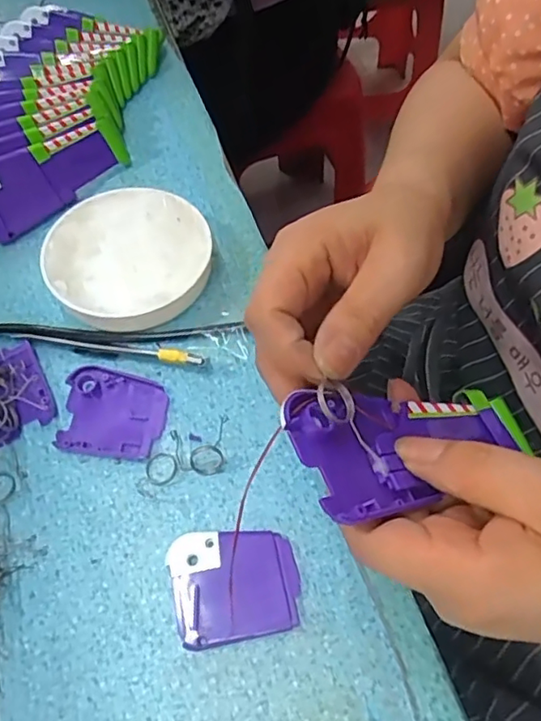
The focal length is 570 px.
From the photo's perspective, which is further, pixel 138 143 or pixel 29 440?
pixel 138 143

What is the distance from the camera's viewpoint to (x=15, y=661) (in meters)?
0.275

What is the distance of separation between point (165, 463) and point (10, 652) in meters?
0.115

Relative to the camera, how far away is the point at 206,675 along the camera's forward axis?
0.897 ft

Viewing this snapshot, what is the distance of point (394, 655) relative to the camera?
0.277 meters

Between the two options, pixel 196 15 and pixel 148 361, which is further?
pixel 196 15

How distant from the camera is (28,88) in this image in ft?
1.375

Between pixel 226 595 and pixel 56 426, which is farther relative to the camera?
pixel 56 426

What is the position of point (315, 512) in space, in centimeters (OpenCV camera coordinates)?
(2.3, 8.0, 30.9)

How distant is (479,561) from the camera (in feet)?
0.618

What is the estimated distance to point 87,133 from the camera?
406mm

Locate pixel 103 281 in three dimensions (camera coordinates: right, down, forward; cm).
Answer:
(-10.9, -5.2, 36.5)

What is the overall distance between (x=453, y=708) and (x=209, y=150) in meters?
0.389

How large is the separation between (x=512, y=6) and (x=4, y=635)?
41.9 cm

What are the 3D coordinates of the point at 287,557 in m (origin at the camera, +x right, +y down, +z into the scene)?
(0.008, 0.100, 0.296)

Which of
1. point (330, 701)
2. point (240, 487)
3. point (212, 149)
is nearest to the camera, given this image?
point (330, 701)

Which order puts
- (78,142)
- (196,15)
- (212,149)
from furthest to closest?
(196,15) → (212,149) → (78,142)

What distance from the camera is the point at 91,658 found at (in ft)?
0.905

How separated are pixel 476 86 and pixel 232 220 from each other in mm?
182

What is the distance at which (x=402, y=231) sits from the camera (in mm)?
244

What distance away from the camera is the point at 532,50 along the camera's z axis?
1.013 ft

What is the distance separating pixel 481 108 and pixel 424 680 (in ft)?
1.057

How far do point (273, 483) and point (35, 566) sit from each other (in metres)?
0.130
